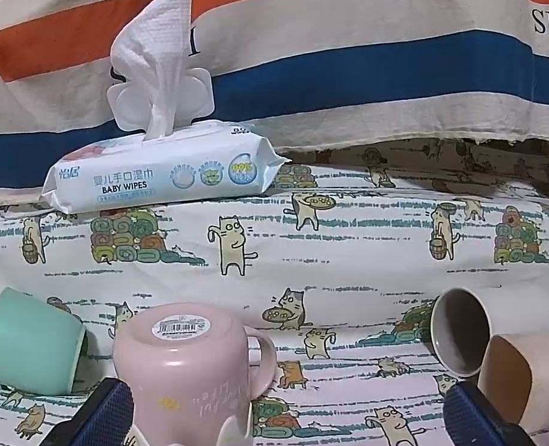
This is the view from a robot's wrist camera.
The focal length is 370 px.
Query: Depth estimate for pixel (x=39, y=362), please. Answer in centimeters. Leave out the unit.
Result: 25.3
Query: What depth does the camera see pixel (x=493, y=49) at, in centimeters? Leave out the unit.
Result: 28.3
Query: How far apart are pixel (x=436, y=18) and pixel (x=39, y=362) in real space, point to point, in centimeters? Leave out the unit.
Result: 49.1
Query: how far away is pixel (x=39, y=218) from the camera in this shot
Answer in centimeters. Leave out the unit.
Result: 30.7
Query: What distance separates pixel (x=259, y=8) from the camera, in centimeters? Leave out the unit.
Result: 34.0
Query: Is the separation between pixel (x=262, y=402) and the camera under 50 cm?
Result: Yes
